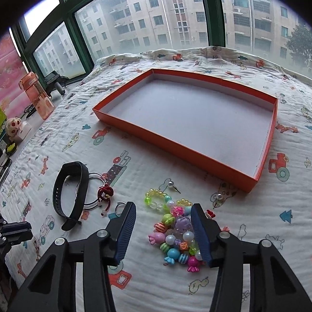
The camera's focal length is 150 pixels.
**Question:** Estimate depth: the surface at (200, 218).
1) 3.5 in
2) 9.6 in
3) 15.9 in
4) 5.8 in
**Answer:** 1

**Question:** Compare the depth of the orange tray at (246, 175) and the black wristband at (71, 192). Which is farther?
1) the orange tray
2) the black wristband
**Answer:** 2

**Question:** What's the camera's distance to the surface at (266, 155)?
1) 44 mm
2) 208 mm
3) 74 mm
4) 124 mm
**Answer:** 4

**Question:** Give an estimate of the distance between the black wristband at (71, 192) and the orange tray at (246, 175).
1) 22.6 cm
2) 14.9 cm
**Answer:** 1

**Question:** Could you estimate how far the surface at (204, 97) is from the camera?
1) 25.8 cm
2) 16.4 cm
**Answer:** 1

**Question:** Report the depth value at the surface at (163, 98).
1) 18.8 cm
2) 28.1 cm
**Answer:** 2

